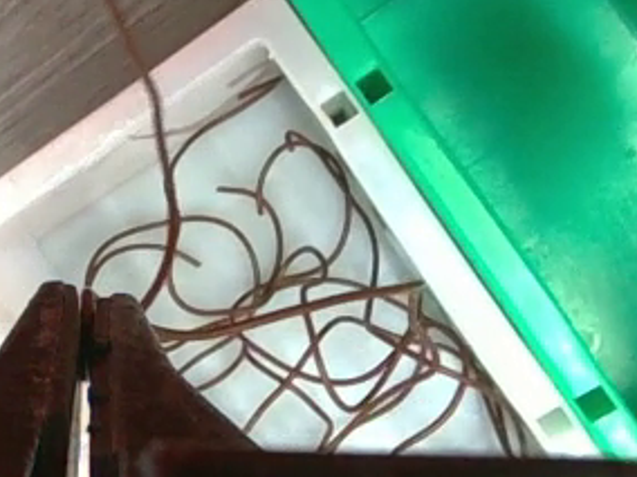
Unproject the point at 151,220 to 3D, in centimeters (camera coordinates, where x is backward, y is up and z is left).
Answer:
(-31.7, 0.6, 5.5)

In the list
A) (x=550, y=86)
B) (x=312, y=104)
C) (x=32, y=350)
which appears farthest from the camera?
(x=550, y=86)

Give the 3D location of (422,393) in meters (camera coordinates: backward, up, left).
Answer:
(-0.320, -0.048, -0.030)

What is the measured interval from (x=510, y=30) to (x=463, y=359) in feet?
0.333

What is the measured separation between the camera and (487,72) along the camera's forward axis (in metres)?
0.314

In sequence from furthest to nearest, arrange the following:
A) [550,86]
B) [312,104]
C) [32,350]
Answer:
1. [550,86]
2. [312,104]
3. [32,350]

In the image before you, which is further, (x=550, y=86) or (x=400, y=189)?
(x=550, y=86)

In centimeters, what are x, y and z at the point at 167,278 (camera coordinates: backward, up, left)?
(-31.6, -1.3, 5.0)

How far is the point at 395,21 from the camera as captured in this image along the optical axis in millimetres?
312

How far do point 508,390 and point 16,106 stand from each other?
0.183 metres

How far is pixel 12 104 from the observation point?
320mm

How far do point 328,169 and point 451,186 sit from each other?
80mm

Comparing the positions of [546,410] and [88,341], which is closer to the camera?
[88,341]

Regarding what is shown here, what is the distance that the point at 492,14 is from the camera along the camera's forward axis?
0.313 metres

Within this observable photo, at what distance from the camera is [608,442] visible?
24.4cm

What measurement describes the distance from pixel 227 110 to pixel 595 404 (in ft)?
0.455

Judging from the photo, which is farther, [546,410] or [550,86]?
[550,86]

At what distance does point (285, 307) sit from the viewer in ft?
1.039

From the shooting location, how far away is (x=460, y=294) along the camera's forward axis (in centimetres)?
24.3

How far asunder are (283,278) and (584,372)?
0.104m

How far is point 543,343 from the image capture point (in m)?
0.243

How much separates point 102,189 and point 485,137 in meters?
0.119

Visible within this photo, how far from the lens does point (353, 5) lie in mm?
277
